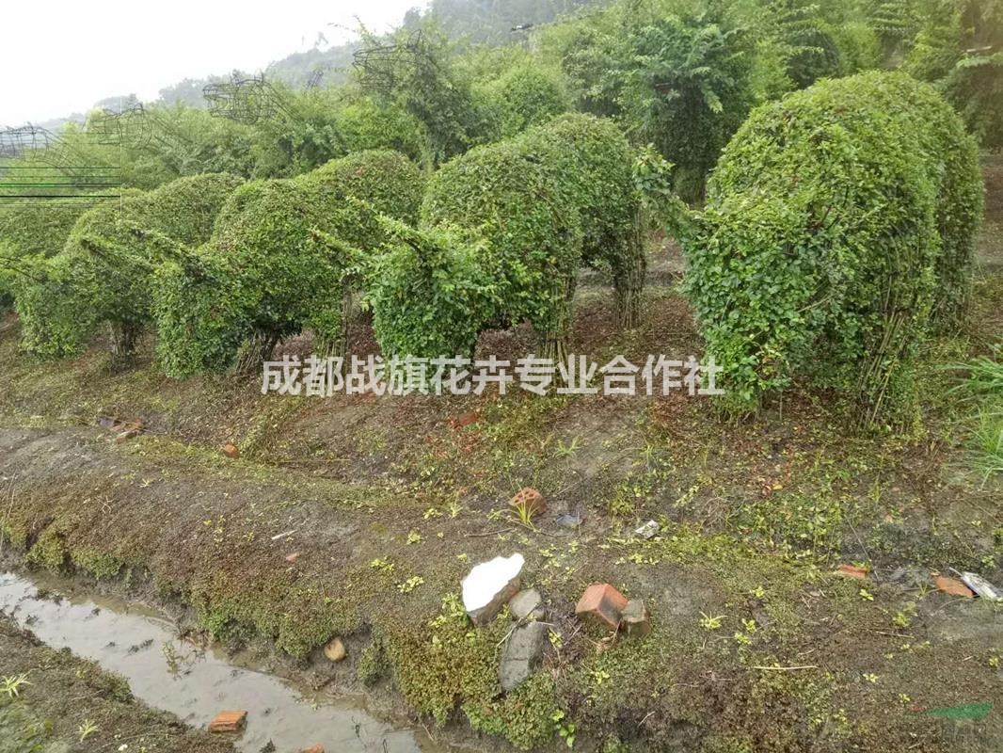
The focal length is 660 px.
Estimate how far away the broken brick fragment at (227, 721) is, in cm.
458.6
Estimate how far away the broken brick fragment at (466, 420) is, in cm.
747.7
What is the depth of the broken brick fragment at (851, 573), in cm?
486.7
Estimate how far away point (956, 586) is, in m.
4.602
